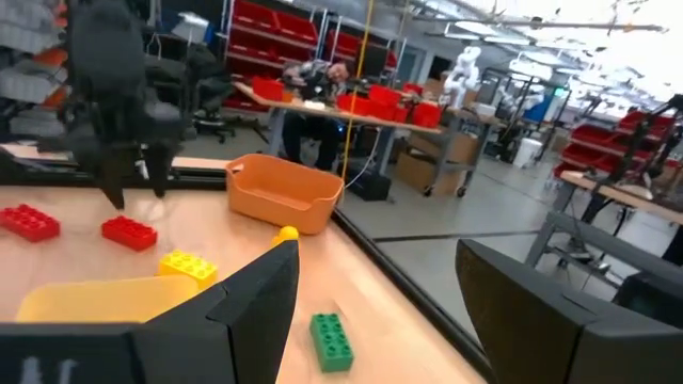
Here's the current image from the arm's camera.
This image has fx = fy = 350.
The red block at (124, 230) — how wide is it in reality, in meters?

0.034 meters

